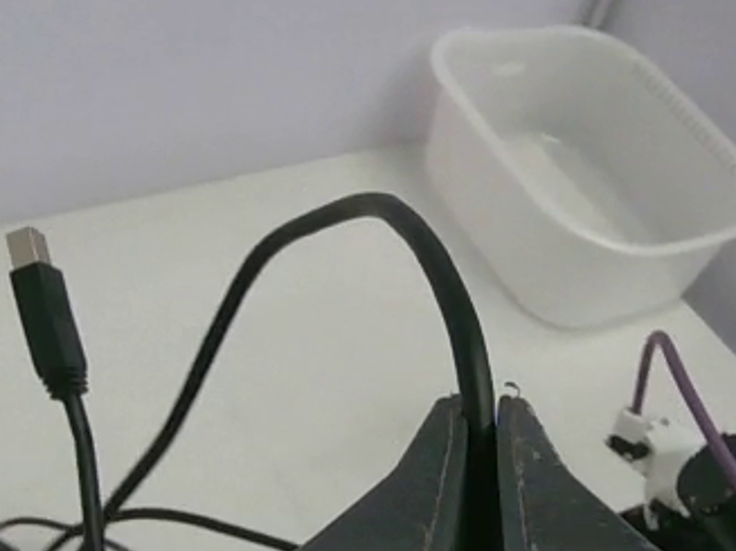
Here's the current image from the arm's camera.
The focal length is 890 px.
Which sits further from the lens, the surface at <446, 516> or the surface at <590, 291>?
surface at <590, 291>

Which sits further from the lens, the surface at <597, 365> or the surface at <530, 513>?
surface at <597, 365>

Give me the depth of the surface at <422, 16>. Measure in metres. Roughly is fine.
0.92

Depth estimate for the surface at <674, 309>, please. Measure in metres. Roughly is fine.
0.95

Find the distance between the surface at <658, 387> and the camera. Measure in metres. Roughly is fine.
0.86

In three-dimensional space, how far apart are the surface at <446, 516> and the surface at <590, 291>, in metres? Roughly is fine.
0.77

Determine the distance from the surface at <658, 387> to the surface at <597, 365>. Measure in metres. Roughly is fine.
0.07

